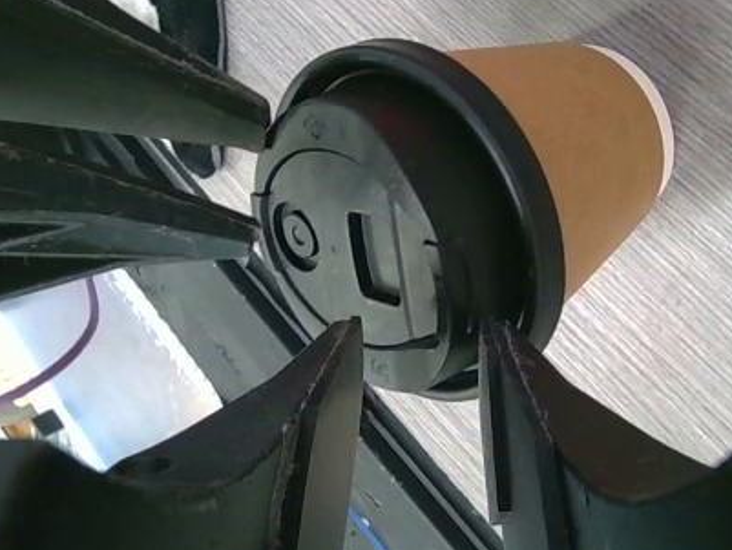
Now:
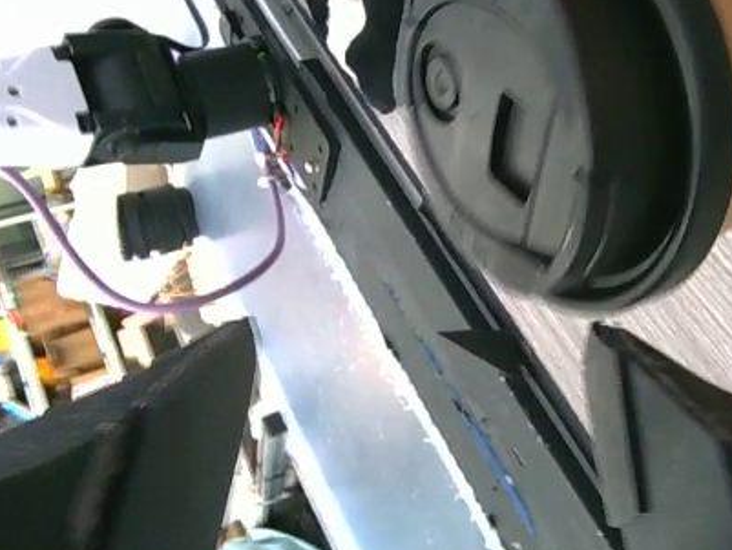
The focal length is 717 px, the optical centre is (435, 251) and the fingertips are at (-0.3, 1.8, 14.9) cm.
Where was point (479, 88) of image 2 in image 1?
[330, 222]
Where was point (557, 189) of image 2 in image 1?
[419, 277]
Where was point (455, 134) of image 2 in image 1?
[320, 271]
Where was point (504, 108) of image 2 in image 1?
[355, 224]
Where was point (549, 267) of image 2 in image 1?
[434, 352]
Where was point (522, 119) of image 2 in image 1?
[373, 229]
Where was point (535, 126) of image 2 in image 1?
[384, 229]
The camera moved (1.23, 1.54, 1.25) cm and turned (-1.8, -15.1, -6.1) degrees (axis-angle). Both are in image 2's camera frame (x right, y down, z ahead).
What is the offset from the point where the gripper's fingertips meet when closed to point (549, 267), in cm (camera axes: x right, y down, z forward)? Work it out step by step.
Same point in image 1: (434, 352)
Lens distortion: small
Without the rotation = (434, 352) rotated by (1.8, 15.1, 6.1) degrees = (617, 342)
Disparity in y = 342 − 267 = 75 px
Pixels from centre = 342 − 251 = 91 px
Depth = (focal length × move down − pixels from centre × move ahead) ÷ disparity = (717 × 1.54 − 91 × 1.25) ÷ 75 = (1104.18 − 113.75) ÷ 75 = 990.43 ÷ 75 = 13.2 cm
Right of the camera = (x − centre x) × depth ÷ focal length = (549 − 435) × 13.2 ÷ 717 = 2.1 cm
Down from the camera = (y − centre y) × depth ÷ focal length = (267 − 251) × 13.2 ÷ 717 = 0.3 cm
Offset = (right, down, depth) − fingertips = (2.1, 0.3, 13.2) − (-0.3, 1.8, 14.9) = (2.4, -1.5, -1.7) cm
Between the fingers? no
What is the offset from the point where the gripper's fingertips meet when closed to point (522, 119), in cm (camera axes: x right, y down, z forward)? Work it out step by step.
Same point in image 1: (373, 229)
Lens distortion: small
Without the rotation = (373, 229) rotated by (1.8, 15.1, 6.1) degrees = (567, 210)
Disparity in y = 210 − 119 = 91 px
Pixels from centre = 210 − 251 = -41 px
Depth = (focal length × move down − pixels from centre × move ahead) ÷ disparity = (717 × 1.54 − (-41) × 1.25) ÷ 91 = (1104.18 − (-51.25)) ÷ 91 = 1155.43 ÷ 91 = 12.7 cm
Right of the camera = (x − centre x) × depth ÷ focal length = (522 − 435) × 12.7 ÷ 717 = 1.5 cm
Down from the camera = (y − centre y) × depth ÷ focal length = (119 − 251) × 12.7 ÷ 717 = -2.3 cm
Offset = (right, down, depth) − fingertips = (1.5, -2.3, 12.7) − (-0.3, 1.8, 14.9) = (1.8, -4.1, -2.2) cm
Between the fingers? no
